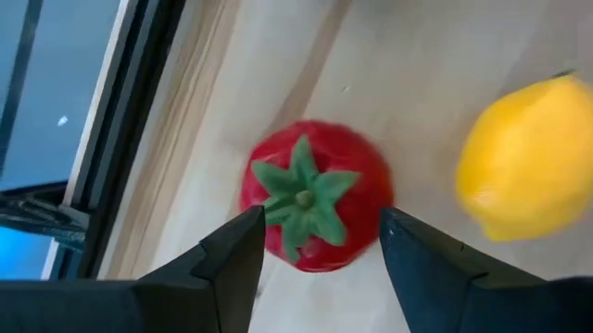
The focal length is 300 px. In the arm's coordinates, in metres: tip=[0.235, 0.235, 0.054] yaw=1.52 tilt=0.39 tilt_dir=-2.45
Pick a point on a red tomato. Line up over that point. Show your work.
Red tomato: pixel (315, 196)
Spot straight below the gripper: (326, 221)
Offset right in the picture ≈ -0.004 m
Offset up in the picture ≈ 0.009 m
Picture right, in the arm's axes = (cos(yaw), sin(yaw)) = (cos(1.52), sin(1.52)) = (0.051, 0.999)
Picture up, in the arm's axes = (-sin(yaw), cos(yaw)) = (-0.999, 0.051)
Move = offset right × picture right + offset up × picture up = -0.004 × (0.051, 0.999) + 0.009 × (-0.999, 0.051) = (-0.009, -0.004) m
Goal = tip + move = (0.235, 0.235) + (-0.009, -0.004) = (0.226, 0.231) m
Length of the move = √((-0.009)² + (-0.004)²) = 0.010 m
Lined up already (within 0.02 m)? 0.010 < 0.02, so yes
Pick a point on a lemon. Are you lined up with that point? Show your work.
Lemon: pixel (531, 158)
Spot straight below the gripper: (326, 221)
Offset right in the picture ≈ 0.071 m
Offset up in the picture ≈ 0.022 m
Picture right, in the arm's axes = (cos(yaw), sin(yaw)) = (cos(1.52), sin(1.52)) = (0.051, 0.999)
Picture up, in the arm's axes = (-sin(yaw), cos(yaw)) = (-0.999, 0.051)
Move = offset right × picture right + offset up × picture up = 0.071 × (0.051, 0.999) + 0.022 × (-0.999, 0.051) = (-0.018, 0.072) m
Goal = tip + move = (0.235, 0.235) + (-0.018, 0.072) = (0.217, 0.307) m
Length of the move = √((-0.018)² + 0.072²) = 0.074 m
Lined up (within 0.02 m)? 0.074 ≥ 0.02, so no
